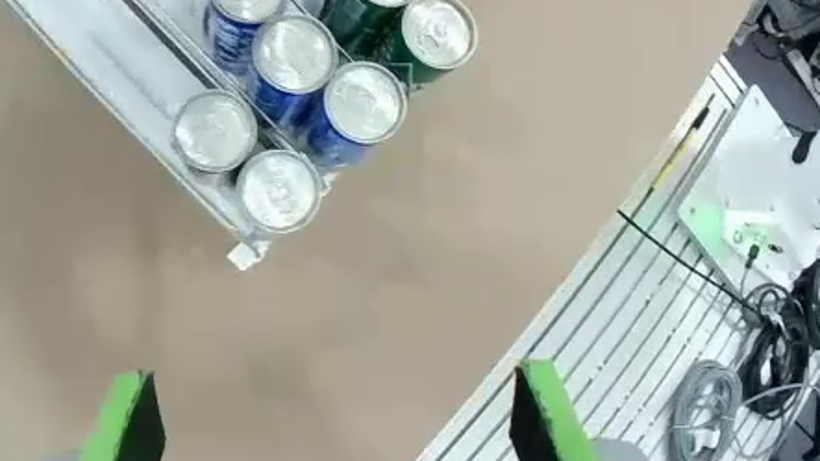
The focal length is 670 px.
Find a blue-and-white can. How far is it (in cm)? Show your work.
Location: (295, 56)
Edges: (254, 37), (317, 89)
Size in the image = √((317 − 254)² + (89 − 37)²) = 82 px
Actual size ≈ 5.1 cm
Depth = focal length × actual size ÷ size in the image = 670 × 5.1 ÷ 82 = 41.7 cm
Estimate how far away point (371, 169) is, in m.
0.557
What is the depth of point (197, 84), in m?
0.528
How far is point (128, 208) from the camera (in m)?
0.514
